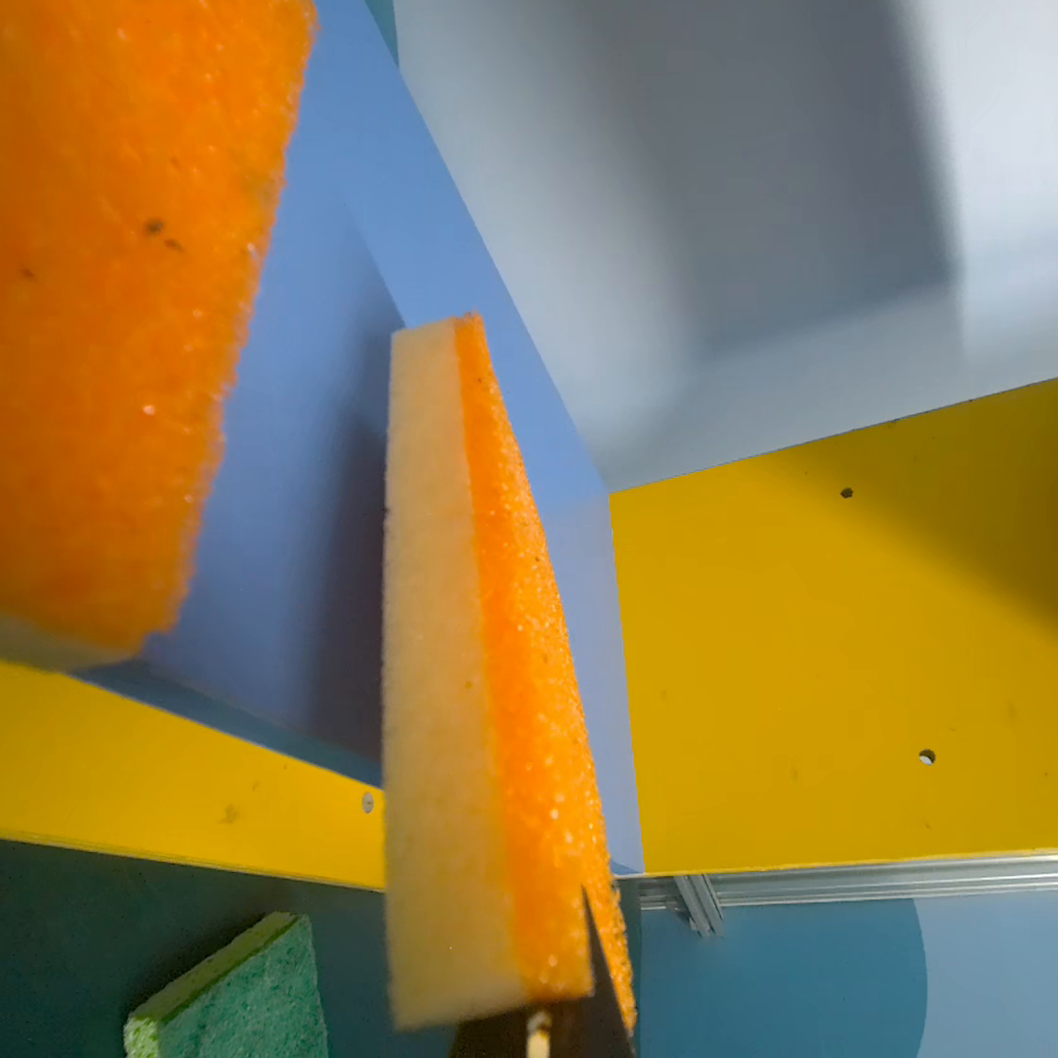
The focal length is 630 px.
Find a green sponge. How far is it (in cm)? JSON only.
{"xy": [238, 1008], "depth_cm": 22.3}
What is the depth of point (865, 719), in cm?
28.4
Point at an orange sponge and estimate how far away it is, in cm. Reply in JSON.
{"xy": [498, 838], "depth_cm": 6.6}
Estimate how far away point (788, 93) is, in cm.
32.4
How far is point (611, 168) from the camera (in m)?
0.353
